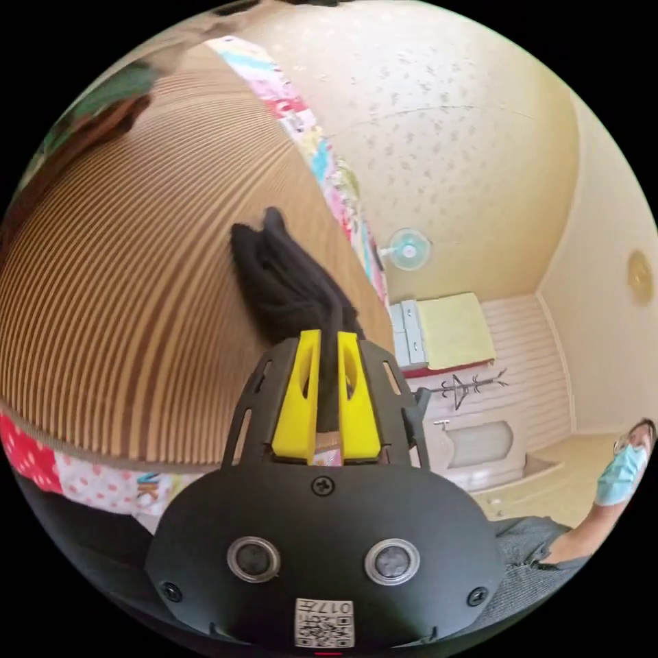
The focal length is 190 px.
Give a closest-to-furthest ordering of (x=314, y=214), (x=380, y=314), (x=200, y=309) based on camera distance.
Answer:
(x=200, y=309), (x=314, y=214), (x=380, y=314)

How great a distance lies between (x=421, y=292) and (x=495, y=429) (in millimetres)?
2339

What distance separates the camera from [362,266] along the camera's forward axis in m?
1.072

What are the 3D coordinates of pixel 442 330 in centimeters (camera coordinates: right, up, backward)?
(154.6, 7.6, -247.3)

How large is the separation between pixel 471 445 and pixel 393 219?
10.116 ft

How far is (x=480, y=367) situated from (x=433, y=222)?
2145 mm

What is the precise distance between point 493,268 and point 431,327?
1.227 m

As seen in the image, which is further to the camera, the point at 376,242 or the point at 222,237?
the point at 376,242

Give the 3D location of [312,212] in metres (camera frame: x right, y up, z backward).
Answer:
(-0.064, 0.385, -0.534)

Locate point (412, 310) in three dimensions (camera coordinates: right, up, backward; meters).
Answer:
(1.130, 0.355, -2.575)

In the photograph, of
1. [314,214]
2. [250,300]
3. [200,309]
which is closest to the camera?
[200,309]

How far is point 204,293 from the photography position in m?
0.189

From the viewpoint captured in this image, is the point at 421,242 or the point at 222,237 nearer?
the point at 222,237

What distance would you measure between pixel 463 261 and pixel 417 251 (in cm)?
97.4

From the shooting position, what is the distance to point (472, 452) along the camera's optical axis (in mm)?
2053

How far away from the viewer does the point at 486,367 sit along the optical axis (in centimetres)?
232.8

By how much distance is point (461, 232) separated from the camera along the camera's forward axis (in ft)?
5.229

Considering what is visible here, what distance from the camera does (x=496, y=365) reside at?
2.270 m

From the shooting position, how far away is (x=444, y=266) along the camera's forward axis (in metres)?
2.092

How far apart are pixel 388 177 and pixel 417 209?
16.50 inches

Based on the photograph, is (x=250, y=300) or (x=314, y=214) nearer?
(x=250, y=300)

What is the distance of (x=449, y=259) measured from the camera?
1.967 metres

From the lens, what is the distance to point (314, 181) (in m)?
0.605
